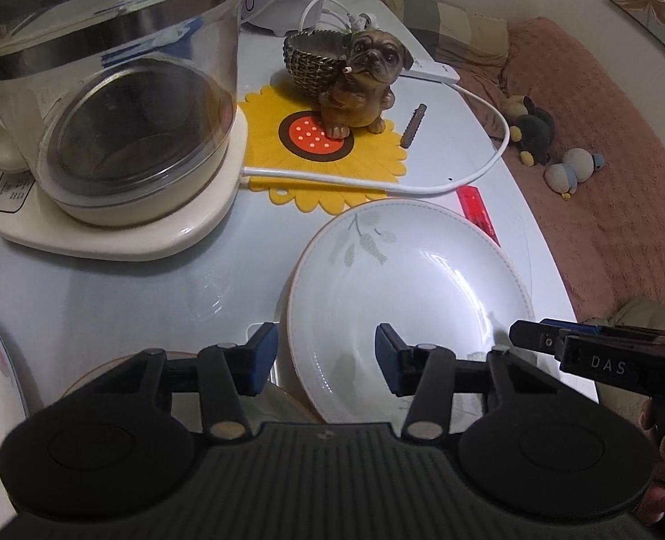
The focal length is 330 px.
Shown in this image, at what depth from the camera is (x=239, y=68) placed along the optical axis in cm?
32.6

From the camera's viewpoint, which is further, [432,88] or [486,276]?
[432,88]

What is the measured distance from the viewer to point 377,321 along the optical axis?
23.2 cm

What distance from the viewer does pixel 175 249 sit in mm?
196

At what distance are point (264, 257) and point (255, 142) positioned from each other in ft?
0.37

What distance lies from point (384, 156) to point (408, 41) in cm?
37.4

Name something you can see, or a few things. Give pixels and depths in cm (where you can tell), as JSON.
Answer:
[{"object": "pale table", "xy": [148, 294], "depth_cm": 20.4}, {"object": "pug figurine", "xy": [364, 83], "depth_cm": 24.9}, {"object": "white plate", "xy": [411, 294], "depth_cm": 24.6}, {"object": "glass kettle", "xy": [117, 105]}, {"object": "sunflower mat", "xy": [327, 160], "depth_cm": 28.5}]

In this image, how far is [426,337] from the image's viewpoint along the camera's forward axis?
9.18 inches

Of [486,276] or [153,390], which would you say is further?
[486,276]

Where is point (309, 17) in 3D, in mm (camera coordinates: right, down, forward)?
(-29, -335, 356)

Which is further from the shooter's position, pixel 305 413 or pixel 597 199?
pixel 597 199

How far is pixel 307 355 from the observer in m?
0.18

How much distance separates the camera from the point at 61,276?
0.622 feet

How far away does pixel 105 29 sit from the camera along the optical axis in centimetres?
7.9

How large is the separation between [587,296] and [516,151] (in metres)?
0.57

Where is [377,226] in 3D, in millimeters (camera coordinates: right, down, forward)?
(32, -31, 239)

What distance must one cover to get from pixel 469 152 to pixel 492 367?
12.89 inches

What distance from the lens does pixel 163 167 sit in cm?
16.5
